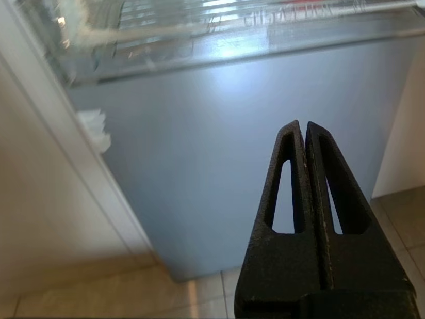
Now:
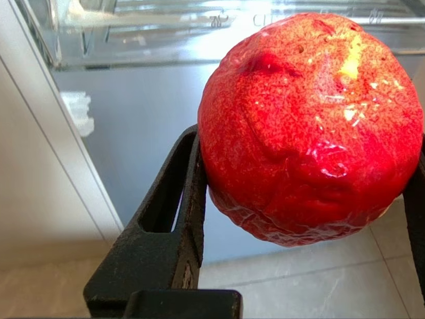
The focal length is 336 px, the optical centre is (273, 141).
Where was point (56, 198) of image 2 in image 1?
[82, 216]
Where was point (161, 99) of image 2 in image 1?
[170, 109]
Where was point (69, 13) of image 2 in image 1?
[78, 35]
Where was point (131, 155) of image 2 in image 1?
[148, 167]
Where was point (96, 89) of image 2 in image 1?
[109, 105]
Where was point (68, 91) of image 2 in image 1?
[84, 110]
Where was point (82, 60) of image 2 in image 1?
[94, 75]
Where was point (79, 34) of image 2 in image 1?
[89, 54]
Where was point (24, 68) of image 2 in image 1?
[42, 95]
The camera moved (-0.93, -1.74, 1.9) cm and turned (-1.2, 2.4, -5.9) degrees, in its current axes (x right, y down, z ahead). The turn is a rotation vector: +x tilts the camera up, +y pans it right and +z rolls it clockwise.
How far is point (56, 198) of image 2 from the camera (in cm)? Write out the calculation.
Match in image 1: (82, 216)
Lens distortion: small
Without the rotation = (82, 216) rotated by (1.2, -2.4, 5.9) degrees = (57, 189)
Shift in y = 189 − 198 = -9 px, too small to triangulate
Depth ≈ 79.4 cm
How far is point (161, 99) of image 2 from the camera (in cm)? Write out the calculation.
Match in image 1: (170, 109)
Lens distortion: small
Without the rotation = (170, 109) rotated by (1.2, -2.4, 5.9) degrees = (158, 90)
Shift in y = 90 − 99 = -9 px, too small to triangulate
Depth ≈ 55.4 cm
